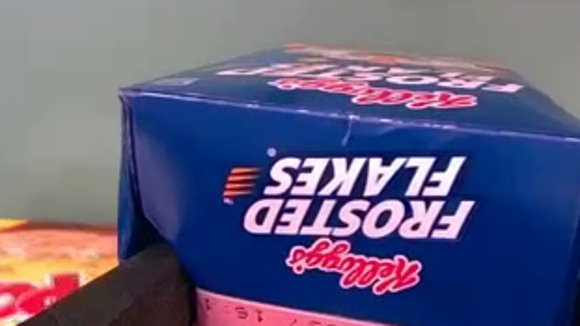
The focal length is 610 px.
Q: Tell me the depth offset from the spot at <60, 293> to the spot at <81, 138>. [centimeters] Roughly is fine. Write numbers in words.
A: five centimetres
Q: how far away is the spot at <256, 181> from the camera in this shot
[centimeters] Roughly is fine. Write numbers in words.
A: nine centimetres
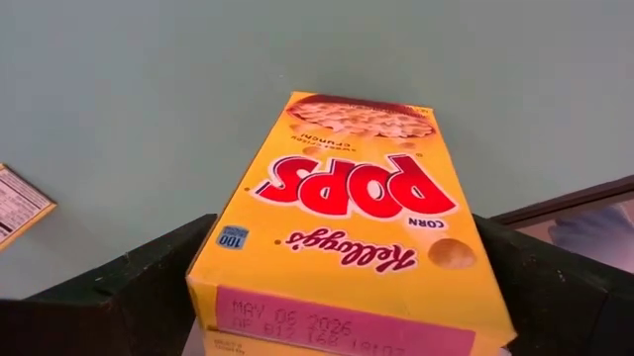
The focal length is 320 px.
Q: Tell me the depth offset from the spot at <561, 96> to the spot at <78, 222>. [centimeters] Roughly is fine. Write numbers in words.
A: ten centimetres
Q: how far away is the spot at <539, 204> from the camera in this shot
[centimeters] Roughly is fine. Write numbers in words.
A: twenty centimetres
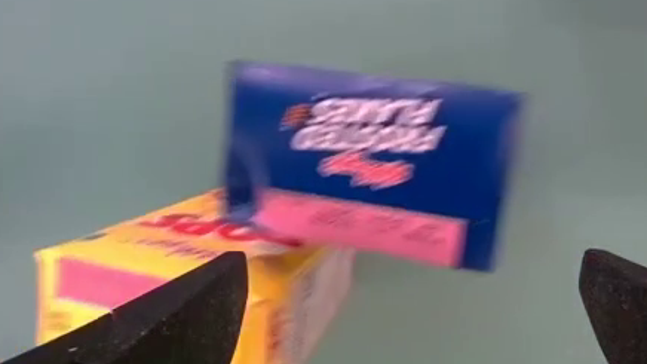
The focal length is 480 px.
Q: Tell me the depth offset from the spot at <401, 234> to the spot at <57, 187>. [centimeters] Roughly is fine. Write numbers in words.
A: eighteen centimetres
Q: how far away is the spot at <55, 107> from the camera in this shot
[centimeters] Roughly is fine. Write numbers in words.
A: twenty-nine centimetres
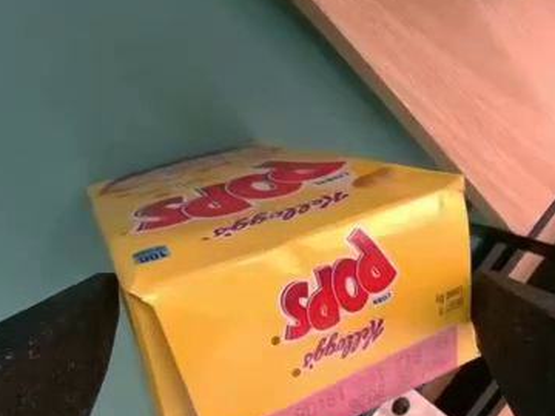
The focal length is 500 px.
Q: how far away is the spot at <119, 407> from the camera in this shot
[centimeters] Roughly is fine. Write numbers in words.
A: twenty-one centimetres
